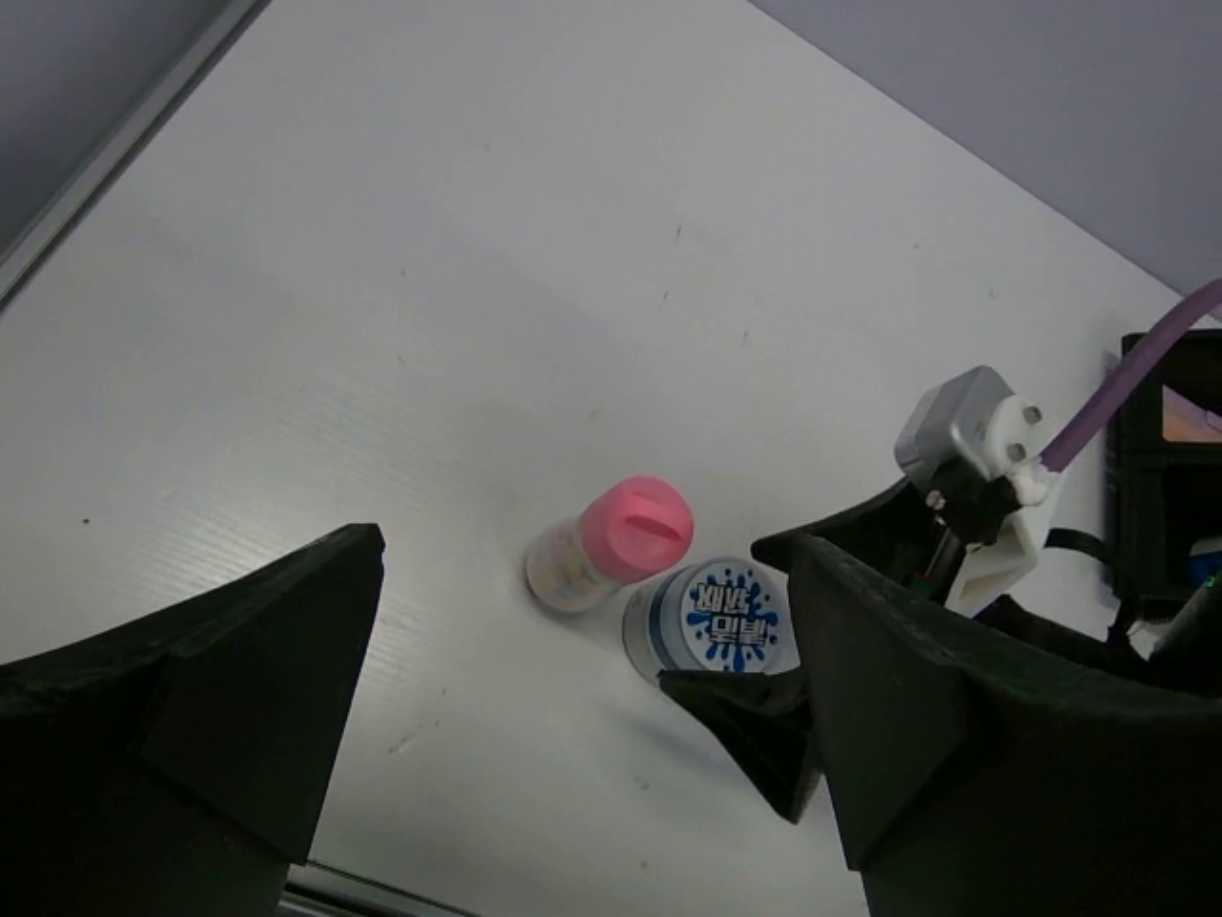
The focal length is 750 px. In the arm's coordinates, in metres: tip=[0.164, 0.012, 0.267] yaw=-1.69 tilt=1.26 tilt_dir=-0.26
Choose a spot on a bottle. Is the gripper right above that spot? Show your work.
Bottle: at (634, 533)
Going straight down, the gripper lands at: (402, 659)
Offset right in the image ≈ 0.071 m
Offset up in the image ≈ 0.043 m
Image right, in the arm's axes = (cos(yaw), sin(yaw)) = (cos(-1.69), sin(-1.69)) = (-0.119, -0.993)
Image up, in the arm's axes = (-sin(yaw), cos(yaw)) = (0.993, -0.119)
Move = offset right * image right + offset up * image up = 0.071 * (-0.119, -0.993) + 0.043 * (0.993, -0.119) = (0.034, -0.076) m
Target = tip + move = (0.164, 0.012) + (0.034, -0.076) = (0.198, -0.064) m
Distance to move = sqrt(0.034^2 + (-0.076)^2) = 0.083 m
Lined up (within 0.02 m)? 0.083 >= 0.02, so no
